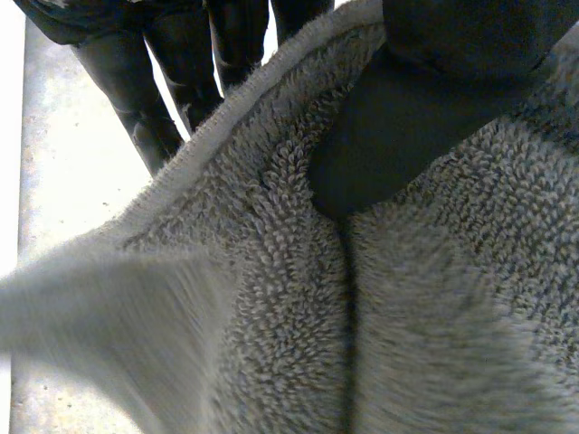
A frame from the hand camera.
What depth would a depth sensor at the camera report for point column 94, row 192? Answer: About 67.4cm.
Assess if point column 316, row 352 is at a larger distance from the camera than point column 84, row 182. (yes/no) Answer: No.
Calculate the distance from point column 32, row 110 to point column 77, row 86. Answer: About 10.7cm.
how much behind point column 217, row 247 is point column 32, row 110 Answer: About 66.9cm.
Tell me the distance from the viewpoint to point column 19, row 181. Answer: About 68.4cm.
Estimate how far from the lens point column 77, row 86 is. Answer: About 78.5cm.
